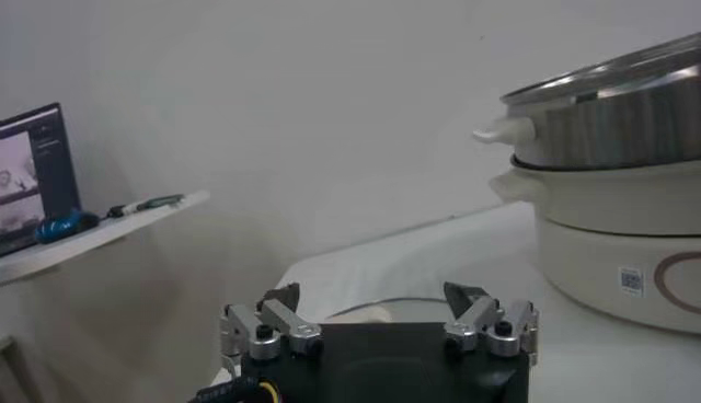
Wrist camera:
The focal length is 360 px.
The depth at pixel 662,159 is 10 in.
Looking through the camera, the steamer seen at 613,209 is about 11 in away.
Seen from the camera, of pixel 134,105 and pixel 620,154 the further one is pixel 134,105.
Between pixel 620,298 and pixel 524,27, the one more in the foreground is pixel 620,298.
In terms of distance to the camera, between pixel 529,81 and pixel 174,170 the larger belongs to pixel 174,170.
The segment joining the steamer seen at 613,209 and pixel 620,298 has a length of 3 in.
